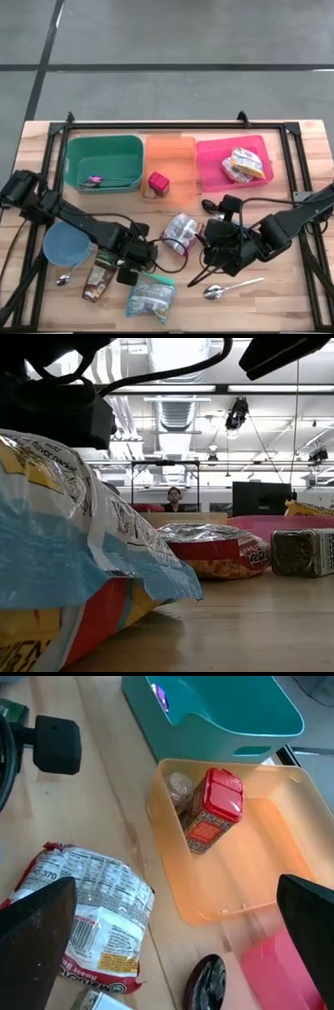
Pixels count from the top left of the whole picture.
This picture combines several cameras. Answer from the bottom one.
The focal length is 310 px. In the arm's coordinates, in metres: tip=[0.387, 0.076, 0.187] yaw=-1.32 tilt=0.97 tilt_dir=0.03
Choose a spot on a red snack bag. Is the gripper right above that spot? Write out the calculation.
Red snack bag: pixel (88, 922)
Going straight down, the gripper lands at: (106, 971)
Offset right in the picture ~ -0.020 m
Offset up in the picture ~ 0.035 m
Picture right, in the arm's axes = (cos(yaw), sin(yaw)) = (cos(-1.32), sin(-1.32)) = (0.248, -0.969)
Picture up, in the arm's axes = (-sin(yaw), cos(yaw)) = (0.969, 0.248)
Move = offset right * picture right + offset up * picture up = -0.020 * (0.248, -0.969) + 0.035 * (0.969, 0.248) = (0.029, 0.028) m
Target = tip + move = (0.387, 0.076) + (0.029, 0.028) = (0.416, 0.104) m
Length of the move = sqrt(0.029**2 + 0.028**2) = 0.040 m
Lined up (within 0.02 m)? 0.040 >= 0.02, so no
